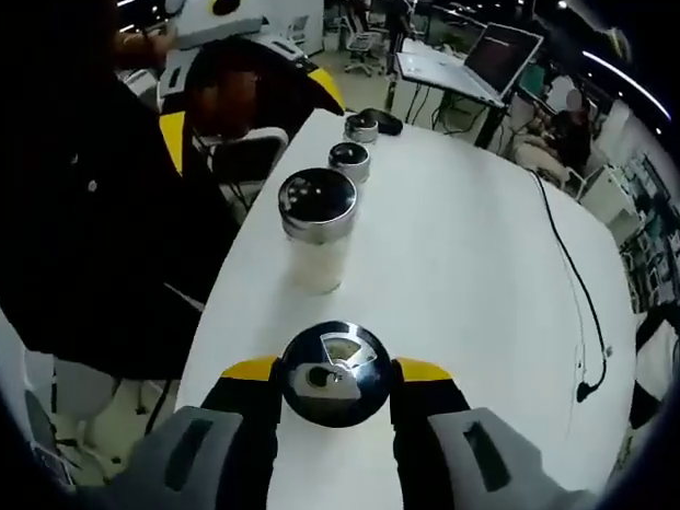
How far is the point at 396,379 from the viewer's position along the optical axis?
3.76 inches

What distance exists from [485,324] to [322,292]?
205 millimetres

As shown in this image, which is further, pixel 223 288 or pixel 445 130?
pixel 445 130

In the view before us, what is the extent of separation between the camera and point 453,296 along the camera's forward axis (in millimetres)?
252

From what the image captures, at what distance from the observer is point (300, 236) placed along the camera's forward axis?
15.0cm

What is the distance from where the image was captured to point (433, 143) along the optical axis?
0.418 meters

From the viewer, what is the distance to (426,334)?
228 mm

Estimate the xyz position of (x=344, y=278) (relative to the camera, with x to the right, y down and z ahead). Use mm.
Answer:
(5, 26, 255)

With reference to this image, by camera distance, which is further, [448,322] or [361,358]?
[448,322]

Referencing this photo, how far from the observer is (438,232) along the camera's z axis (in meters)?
0.298

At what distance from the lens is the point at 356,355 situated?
105mm

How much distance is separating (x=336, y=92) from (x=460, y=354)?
293 mm

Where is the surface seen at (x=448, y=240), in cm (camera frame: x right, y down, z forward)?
(15.0, -2.1, 29.3)

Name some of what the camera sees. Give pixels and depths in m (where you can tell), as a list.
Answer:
- seasoning bottle (336,372): 0.098 m
- larger shaker (317,219): 0.139 m
- black cable (589,300)

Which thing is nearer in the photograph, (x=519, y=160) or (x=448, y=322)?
(x=448, y=322)

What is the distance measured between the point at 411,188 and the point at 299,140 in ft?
0.719

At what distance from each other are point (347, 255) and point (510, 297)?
24.0cm

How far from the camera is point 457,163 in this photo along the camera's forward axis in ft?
1.287
